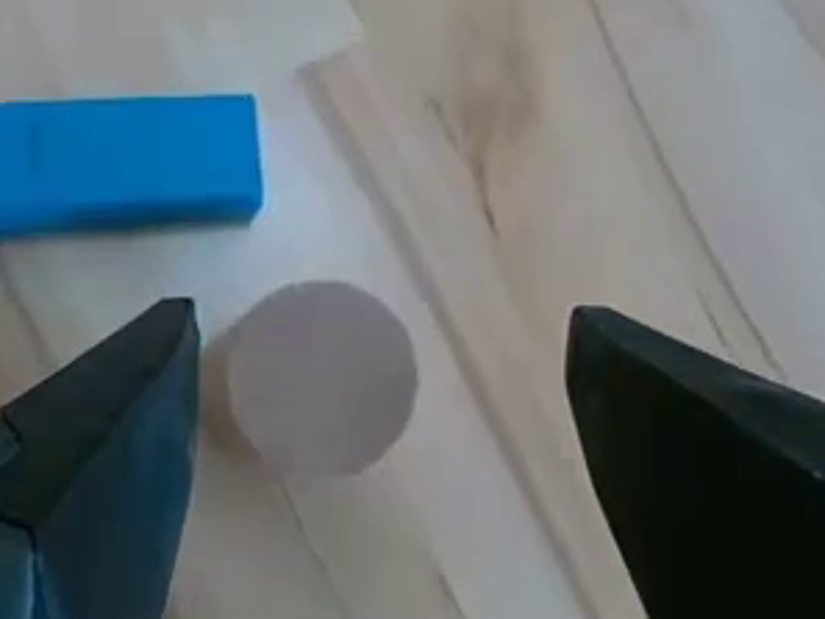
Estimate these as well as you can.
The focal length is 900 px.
the plain wooden cylinder seen at (315, 359) real width: 30 mm
proximity winner the plain wooden cylinder seen at (315, 359) vs the blue block seen at (26, 167): The plain wooden cylinder
